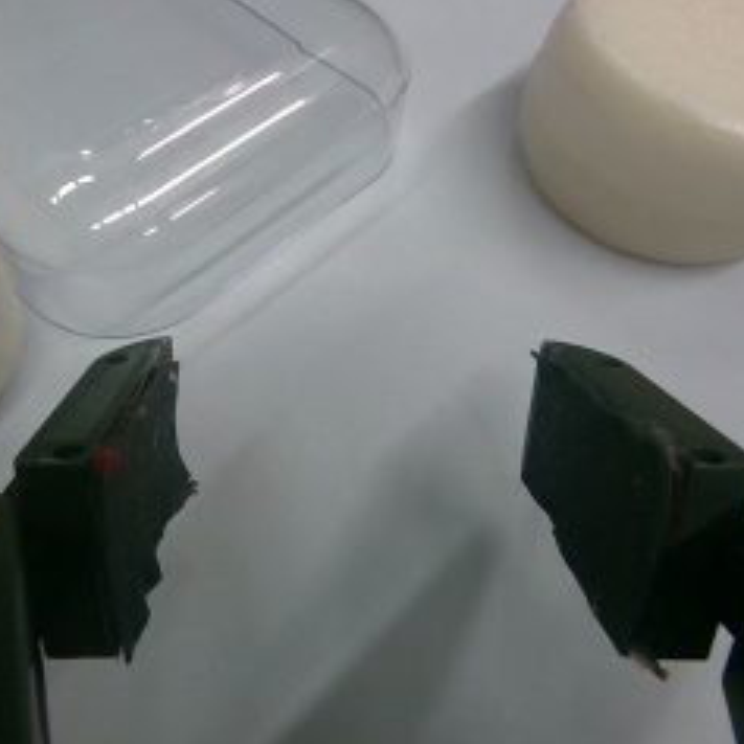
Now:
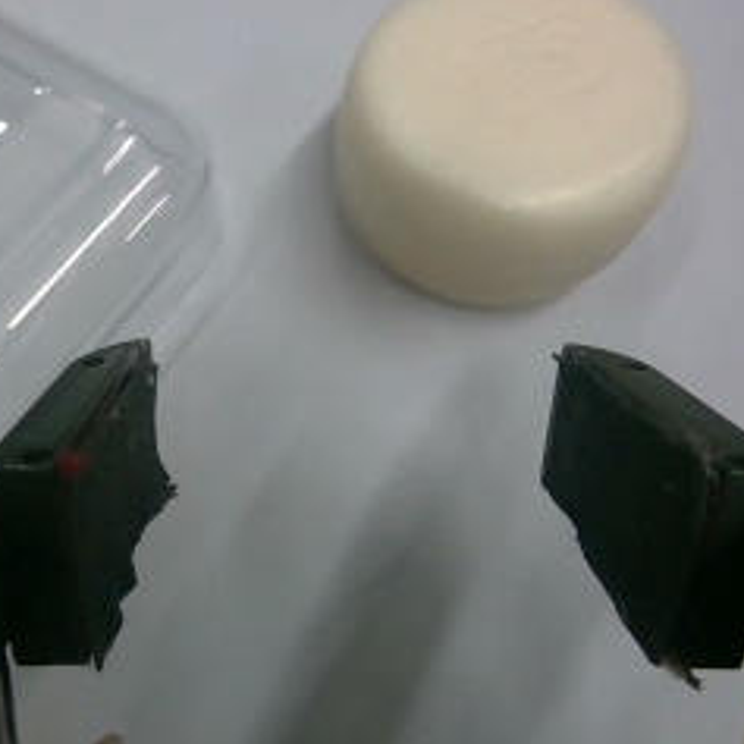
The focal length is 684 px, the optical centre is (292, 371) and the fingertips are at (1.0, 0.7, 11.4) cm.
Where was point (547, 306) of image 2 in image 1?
[717, 271]
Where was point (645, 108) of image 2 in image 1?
out of view
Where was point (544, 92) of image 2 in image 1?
out of view
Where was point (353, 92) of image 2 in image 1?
[567, 16]
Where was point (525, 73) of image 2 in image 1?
[742, 26]
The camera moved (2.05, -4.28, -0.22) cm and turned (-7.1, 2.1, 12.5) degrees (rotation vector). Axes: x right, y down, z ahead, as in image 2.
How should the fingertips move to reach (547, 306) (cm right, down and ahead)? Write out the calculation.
Match in image 1: (717, 271)
Lens distortion: small
With the camera's turn undone = (717, 271) rotated by (7.1, -2.1, -12.5) degrees = (656, 97)
Disparity in y = 97 − 306 = -209 px
Pixels from centre = 97 − 371 = -274 px
Depth = (focal length × move down − pixels from centre × move ahead) / disparity = (684 × (-4.28) − (-274) × (-0.22)) / (-209) = (-2927.52 − 60.28) / (-209) = -2987.8 / (-209) = 14.3 cm
Right of the camera = (x − centre x) × depth / focal length = (547 − 292) × 14.3 / 684 = 5.3 cm
Down from the camera = (y − centre y) × depth / focal length = (306 − 371) × 14.3 / 684 = -1.4 cm
Offset = (right, down, depth) − fingertips = (5.3, -1.4, 14.3) − (1.0, 0.7, 11.4) = (4.3, -2.1, 2.9) cm
Between the fingers? no
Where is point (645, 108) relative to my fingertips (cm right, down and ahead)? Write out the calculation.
Match in image 1: out of view, so can't triangulate
Depth by eye ≈ 12.0 cm
Right of the camera = (x − centre x) × depth / focal length = (645 − 292) × 12.0 / 684 = 6.2 cm
Down from the camera = (y − centre y) × depth / focal length = (108 − 371) × 12.0 / 684 = -4.6 cm
Offset = (right, down, depth) − fingertips = (6.2, -4.6, 12.0) − (1.0, 0.7, 11.4) = (5.2, -5.3, 0.6) cm
Between the fingers? no
